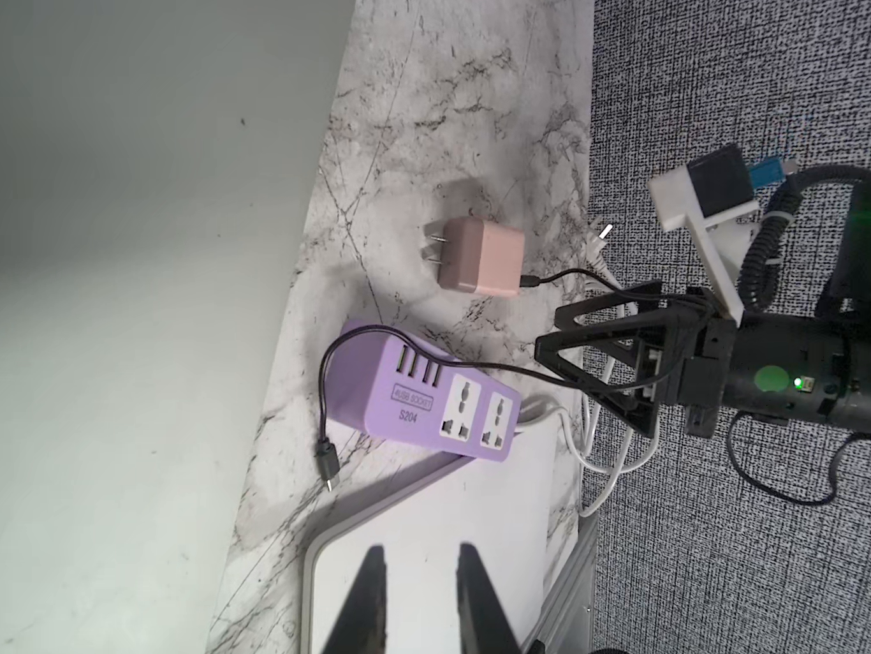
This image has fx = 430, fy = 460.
is it lined up with the purple power strip within 50 mm or not
yes

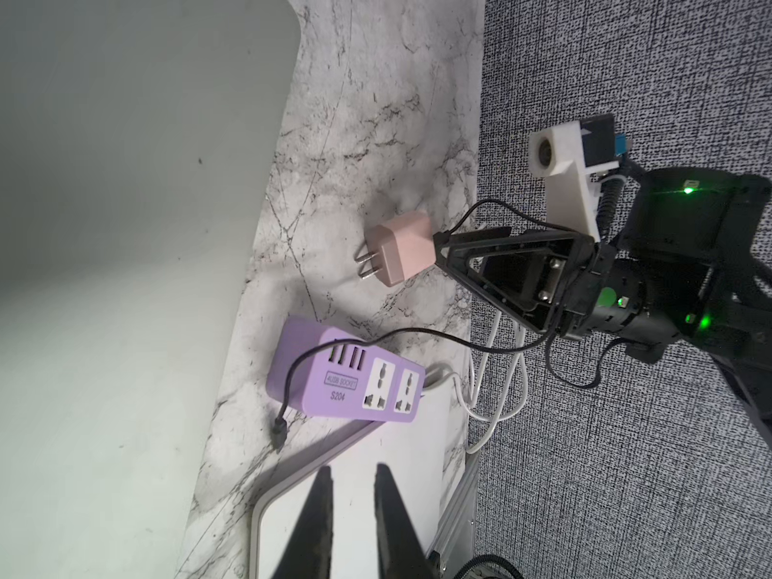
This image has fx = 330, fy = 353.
is it lined up with the purple power strip within 27 mm or not
no

